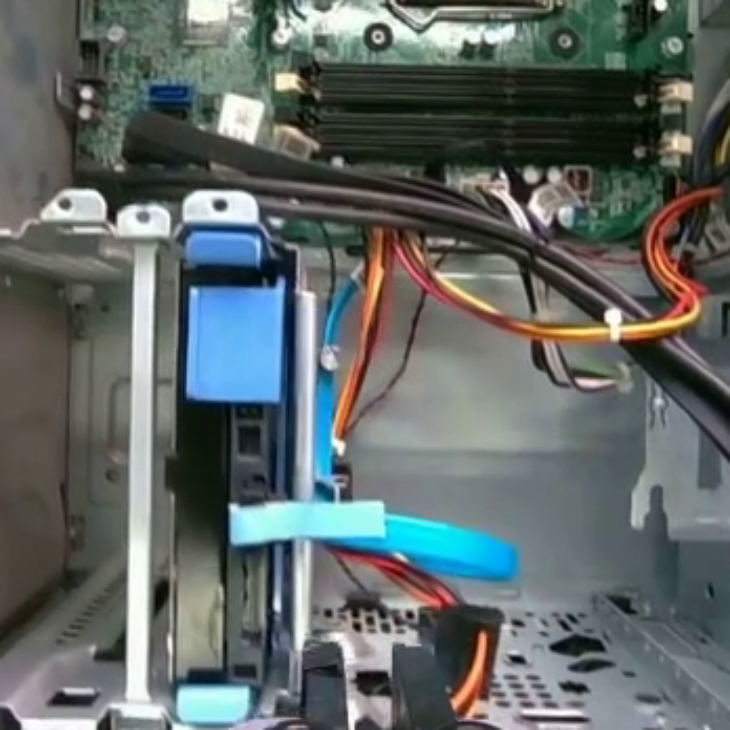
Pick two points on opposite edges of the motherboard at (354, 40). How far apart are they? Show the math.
Physical size ≈ 24.2 cm
Endpoints: (80, 40), (686, 40)
Size in pixels = 686 − 80 = 606 px
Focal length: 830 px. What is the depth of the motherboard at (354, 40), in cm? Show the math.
Distance from the camera = focal length × physical size ÷ size in pixels = 830 × 24.2 ÷ 606 = 33.1 cm
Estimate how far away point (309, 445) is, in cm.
20.3
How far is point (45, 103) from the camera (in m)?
0.30
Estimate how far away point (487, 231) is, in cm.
27.1
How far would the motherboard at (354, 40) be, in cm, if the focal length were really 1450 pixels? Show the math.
Distance from the camera = focal length × physical size ÷ size in pixels = 1450 × 24.2 ÷ 606 = 57.9 cm
